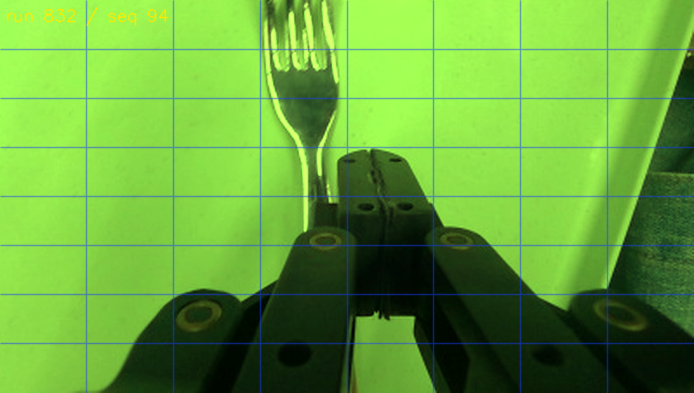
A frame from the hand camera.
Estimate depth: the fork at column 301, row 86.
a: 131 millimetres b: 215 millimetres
a: 131 millimetres
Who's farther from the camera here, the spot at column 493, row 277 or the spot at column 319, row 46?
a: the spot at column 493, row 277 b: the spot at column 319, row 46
b: the spot at column 319, row 46
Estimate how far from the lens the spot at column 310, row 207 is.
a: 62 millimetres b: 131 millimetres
b: 131 millimetres
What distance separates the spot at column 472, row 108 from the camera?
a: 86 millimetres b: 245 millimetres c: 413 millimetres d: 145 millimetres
d: 145 millimetres
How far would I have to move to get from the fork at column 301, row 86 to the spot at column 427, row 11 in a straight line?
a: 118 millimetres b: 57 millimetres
b: 57 millimetres
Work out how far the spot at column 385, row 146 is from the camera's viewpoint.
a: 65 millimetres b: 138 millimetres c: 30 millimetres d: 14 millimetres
b: 138 millimetres
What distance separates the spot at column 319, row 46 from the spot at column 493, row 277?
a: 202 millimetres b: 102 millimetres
b: 102 millimetres
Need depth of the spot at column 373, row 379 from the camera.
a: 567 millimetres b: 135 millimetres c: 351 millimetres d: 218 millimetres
b: 135 millimetres
